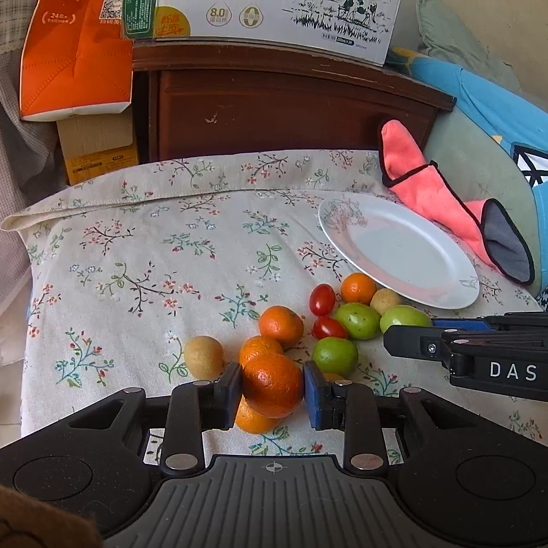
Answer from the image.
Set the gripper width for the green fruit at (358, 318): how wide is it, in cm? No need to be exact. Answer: Approx. 3 centimeters.
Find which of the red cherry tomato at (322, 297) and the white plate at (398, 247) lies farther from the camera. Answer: The white plate.
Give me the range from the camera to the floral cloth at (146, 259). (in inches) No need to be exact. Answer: Approx. 10 inches.
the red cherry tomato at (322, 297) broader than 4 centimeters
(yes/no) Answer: No.
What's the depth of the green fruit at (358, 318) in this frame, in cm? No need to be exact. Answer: Approx. 23 centimeters.
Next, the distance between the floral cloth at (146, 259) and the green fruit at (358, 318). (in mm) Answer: Approx. 188 millimeters.
